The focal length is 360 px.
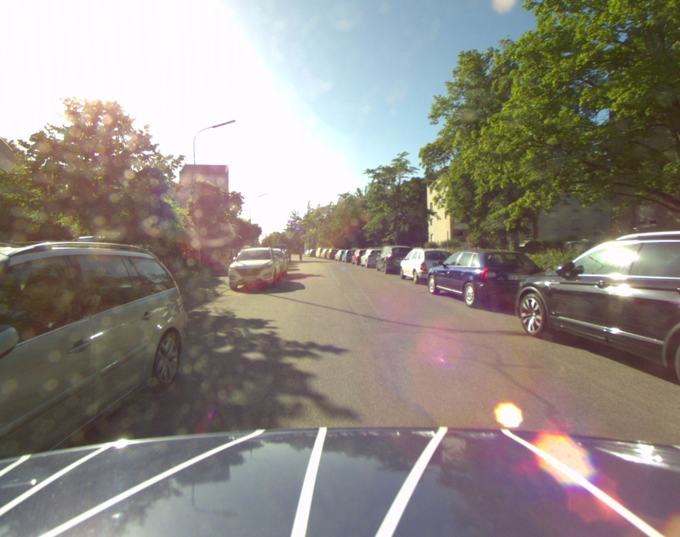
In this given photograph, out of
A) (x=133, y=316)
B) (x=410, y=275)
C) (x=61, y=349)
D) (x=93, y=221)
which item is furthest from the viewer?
(x=410, y=275)

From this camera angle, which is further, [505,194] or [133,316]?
[505,194]

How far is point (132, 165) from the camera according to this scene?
1239 cm

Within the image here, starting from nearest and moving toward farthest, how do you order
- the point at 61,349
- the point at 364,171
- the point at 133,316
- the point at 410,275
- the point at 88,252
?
the point at 61,349, the point at 133,316, the point at 410,275, the point at 88,252, the point at 364,171

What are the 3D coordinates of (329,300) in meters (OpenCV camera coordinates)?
(-0.31, 0.92, 10.40)

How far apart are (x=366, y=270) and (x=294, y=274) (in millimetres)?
4603

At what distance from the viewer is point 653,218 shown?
67.9 feet

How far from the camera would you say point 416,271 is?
14.3m

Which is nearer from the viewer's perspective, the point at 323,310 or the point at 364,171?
the point at 323,310

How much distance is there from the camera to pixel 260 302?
11.1m

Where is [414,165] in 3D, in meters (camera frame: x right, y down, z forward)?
(9.24, -12.87, 44.20)

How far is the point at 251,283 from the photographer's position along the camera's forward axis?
13.6 m

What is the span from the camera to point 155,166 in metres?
12.8

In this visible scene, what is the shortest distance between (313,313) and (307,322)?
1037mm

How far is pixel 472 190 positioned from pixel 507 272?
22.6 m

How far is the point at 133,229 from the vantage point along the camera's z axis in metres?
15.5

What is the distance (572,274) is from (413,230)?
68032 millimetres

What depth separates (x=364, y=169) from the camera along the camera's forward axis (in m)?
44.0

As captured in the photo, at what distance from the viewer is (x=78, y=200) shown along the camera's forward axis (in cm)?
1160

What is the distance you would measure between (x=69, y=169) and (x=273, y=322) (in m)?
10.3

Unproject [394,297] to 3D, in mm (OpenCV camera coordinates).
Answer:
(1626, 846, 10871)

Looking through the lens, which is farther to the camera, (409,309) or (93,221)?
(93,221)

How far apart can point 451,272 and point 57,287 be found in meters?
8.72
